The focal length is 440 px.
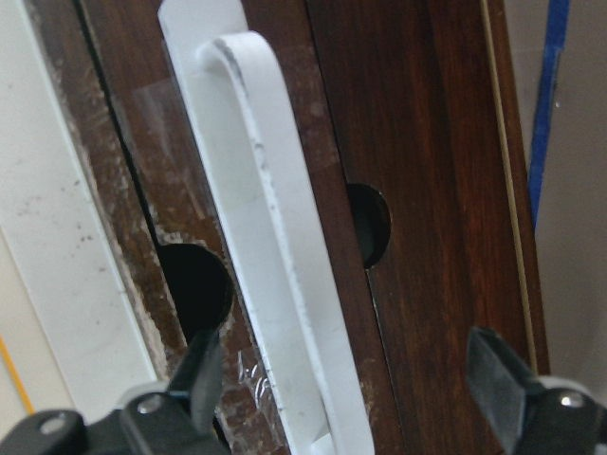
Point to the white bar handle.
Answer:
(275, 264)

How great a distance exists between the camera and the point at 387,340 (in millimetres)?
205

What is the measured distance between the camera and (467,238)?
0.222 meters

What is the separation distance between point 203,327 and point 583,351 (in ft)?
0.695

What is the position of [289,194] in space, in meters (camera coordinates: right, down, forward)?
(-0.006, -0.009, 0.134)

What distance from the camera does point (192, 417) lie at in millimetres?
108

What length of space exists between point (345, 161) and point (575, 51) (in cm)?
11.7

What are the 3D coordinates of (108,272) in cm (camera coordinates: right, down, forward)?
(-6.8, 1.6, 14.8)

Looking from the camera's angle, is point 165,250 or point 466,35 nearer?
point 165,250

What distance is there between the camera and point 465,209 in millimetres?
219

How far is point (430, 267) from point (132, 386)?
5.41 inches

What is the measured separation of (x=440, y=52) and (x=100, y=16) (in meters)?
0.142

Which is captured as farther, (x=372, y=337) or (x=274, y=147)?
(x=372, y=337)

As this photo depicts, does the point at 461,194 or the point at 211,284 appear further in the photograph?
the point at 461,194

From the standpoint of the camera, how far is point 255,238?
15.9cm

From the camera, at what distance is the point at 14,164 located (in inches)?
5.27

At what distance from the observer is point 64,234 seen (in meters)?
0.142

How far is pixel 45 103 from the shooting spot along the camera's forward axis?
0.135 meters
